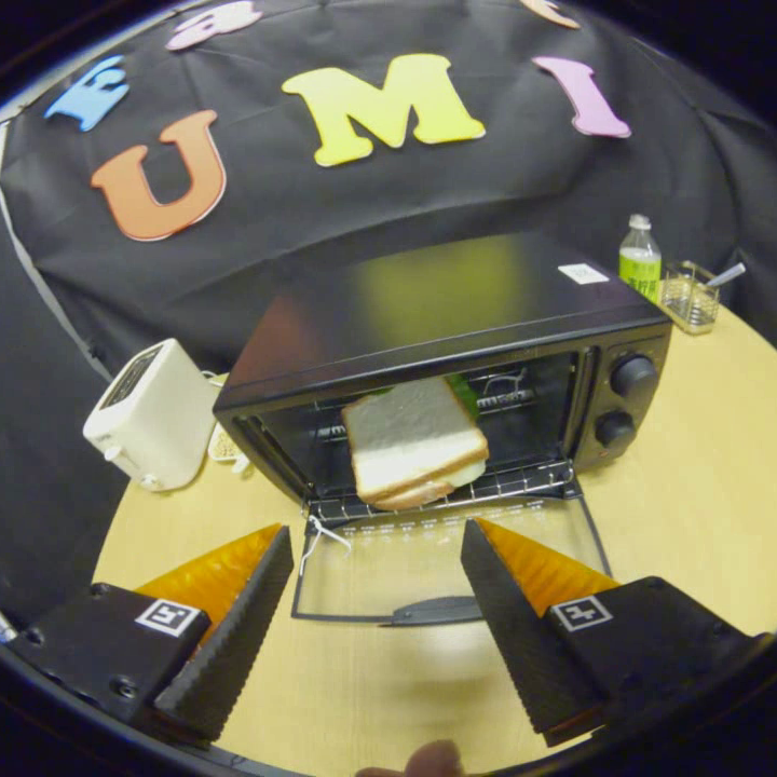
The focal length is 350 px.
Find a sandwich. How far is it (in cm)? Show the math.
Location: (418, 444)
Edge pixels: (352, 463), (476, 423)
Size in pixels = sqrt((476 - 352)**2 + (463 - 423)**2) = 130 px
Actual size ~ 10.1 cm
Distance = focal length * actual size / size in pixels = 350 * 10.1 / 130 = 27.2 cm
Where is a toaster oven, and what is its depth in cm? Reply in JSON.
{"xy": [500, 311], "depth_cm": 21.1}
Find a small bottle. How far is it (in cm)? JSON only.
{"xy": [639, 255], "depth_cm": 33.3}
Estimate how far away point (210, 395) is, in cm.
52.9
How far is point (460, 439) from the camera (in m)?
0.247
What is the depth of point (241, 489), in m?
0.419
